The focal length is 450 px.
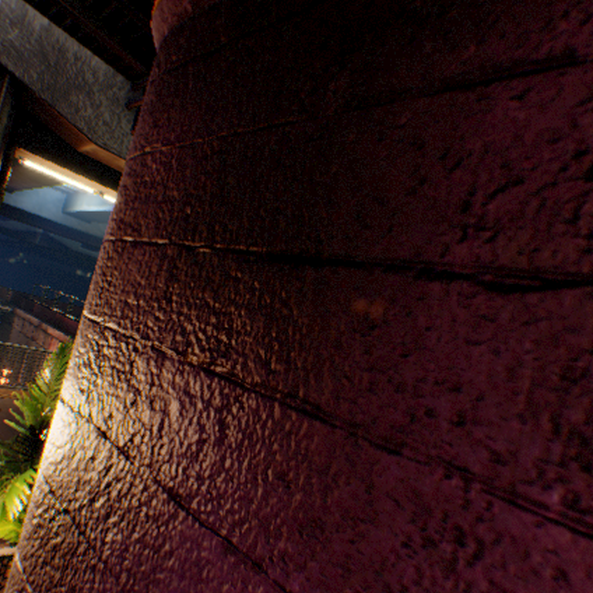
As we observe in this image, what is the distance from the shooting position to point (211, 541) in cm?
118

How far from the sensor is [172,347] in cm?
154

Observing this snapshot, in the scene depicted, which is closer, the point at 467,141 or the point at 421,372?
the point at 421,372

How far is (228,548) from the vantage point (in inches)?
44.5

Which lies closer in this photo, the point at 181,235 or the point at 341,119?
the point at 341,119

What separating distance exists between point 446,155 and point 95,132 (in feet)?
43.0

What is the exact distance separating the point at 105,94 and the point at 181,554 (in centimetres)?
1343

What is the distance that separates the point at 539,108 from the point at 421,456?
2.33 ft

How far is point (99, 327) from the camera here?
196 centimetres

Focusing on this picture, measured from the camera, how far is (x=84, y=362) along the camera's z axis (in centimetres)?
198

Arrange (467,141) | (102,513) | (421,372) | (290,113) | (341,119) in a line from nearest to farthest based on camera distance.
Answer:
(421,372) → (467,141) → (341,119) → (290,113) → (102,513)

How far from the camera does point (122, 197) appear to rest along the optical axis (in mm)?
2159

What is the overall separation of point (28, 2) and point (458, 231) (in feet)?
47.7

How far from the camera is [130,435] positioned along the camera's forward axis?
1.58 metres

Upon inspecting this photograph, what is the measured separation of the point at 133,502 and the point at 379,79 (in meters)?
1.51

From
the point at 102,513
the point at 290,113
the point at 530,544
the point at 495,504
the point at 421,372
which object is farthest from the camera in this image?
the point at 102,513

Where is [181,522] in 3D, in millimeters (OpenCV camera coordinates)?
(-353, 687, 1278)

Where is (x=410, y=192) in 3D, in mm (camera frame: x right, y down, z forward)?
(255, -231, 1066)

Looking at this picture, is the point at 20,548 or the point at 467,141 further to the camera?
the point at 20,548

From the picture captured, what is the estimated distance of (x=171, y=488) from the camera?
135cm

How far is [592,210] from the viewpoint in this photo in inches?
32.0

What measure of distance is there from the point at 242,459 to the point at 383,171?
32.7 inches

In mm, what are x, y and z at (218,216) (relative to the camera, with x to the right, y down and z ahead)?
(-273, -269, 1554)
